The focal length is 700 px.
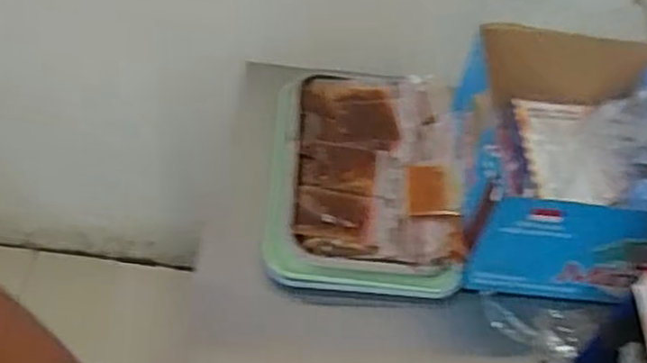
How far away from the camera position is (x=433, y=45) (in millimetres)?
1052

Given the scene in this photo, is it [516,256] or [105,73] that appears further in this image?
[105,73]

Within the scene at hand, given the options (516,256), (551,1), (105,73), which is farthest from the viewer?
(105,73)

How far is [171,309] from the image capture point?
1615mm

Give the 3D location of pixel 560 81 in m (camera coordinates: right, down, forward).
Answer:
(0.289, -0.122, 0.851)

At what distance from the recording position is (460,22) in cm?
101.9

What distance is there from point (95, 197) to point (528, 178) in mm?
874

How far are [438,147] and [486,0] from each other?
0.277 meters

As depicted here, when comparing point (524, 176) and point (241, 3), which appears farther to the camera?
point (241, 3)

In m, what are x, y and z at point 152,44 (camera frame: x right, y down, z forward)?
(-0.277, -0.222, 1.129)

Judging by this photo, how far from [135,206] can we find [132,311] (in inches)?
13.97

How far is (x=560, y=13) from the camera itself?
40.44 inches

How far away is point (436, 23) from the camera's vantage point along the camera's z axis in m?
1.026

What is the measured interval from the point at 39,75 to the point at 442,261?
78.6 centimetres

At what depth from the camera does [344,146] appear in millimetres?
856

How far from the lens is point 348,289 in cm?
77.4

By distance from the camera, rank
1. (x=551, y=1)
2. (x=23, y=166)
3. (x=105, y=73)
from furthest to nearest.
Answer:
(x=23, y=166), (x=105, y=73), (x=551, y=1)

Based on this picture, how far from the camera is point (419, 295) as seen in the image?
30.62 inches

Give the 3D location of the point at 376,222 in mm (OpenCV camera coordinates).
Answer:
(60, 46, 799)

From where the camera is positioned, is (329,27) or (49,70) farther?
(49,70)

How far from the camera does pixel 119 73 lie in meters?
1.166

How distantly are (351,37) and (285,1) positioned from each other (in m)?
0.115

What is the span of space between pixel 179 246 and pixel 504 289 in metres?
0.847
